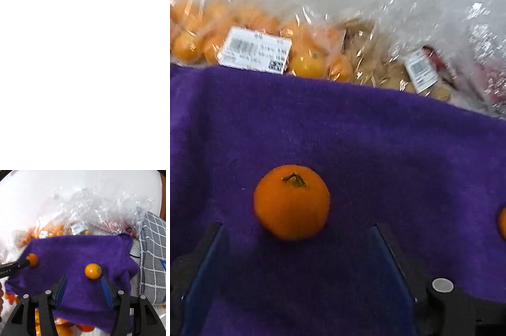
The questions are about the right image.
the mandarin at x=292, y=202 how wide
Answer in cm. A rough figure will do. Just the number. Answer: 4
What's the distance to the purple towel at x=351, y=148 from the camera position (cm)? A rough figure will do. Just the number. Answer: 22
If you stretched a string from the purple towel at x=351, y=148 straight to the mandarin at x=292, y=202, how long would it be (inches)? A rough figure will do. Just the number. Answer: 3
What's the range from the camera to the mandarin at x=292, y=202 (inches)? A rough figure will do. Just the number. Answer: 6
